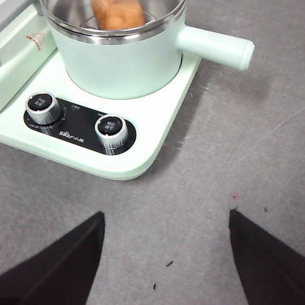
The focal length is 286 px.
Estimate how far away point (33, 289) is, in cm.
7.0
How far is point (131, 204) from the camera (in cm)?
33.6
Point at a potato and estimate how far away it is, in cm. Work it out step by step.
Position in the image: (117, 13)
Edge pixels: (94, 15), (144, 15)
Apparent size = 144 − 94 = 50 px
Real size ≈ 5.8 cm
Depth = focal length × real size ÷ apparent size = 286 × 5.8 ÷ 50 = 33.2 cm
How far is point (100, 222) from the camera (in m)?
0.116
